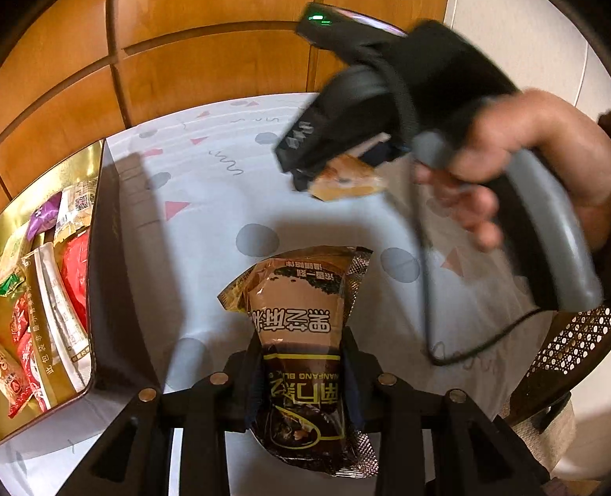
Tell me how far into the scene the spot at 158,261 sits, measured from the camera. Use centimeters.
Estimated at 14.6 cm.

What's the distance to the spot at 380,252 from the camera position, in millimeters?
The camera is 166 mm from the spot at 380,252.

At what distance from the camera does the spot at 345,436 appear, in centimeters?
It's roughly 7.6 cm from the lens.

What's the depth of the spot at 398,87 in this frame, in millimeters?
73 mm or so.

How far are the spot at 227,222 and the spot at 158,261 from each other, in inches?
roughly 2.3 in

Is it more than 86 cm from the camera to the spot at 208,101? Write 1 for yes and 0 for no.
0

